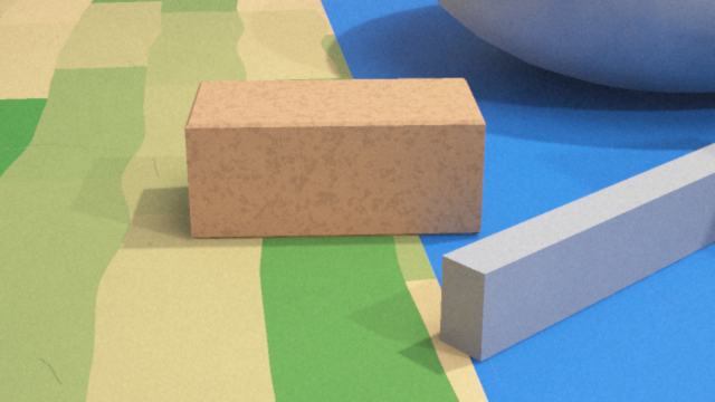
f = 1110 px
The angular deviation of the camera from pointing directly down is 68°.
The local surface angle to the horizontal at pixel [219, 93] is 0°.
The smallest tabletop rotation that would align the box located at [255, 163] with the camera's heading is 88°.
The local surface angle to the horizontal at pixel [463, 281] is 90°.
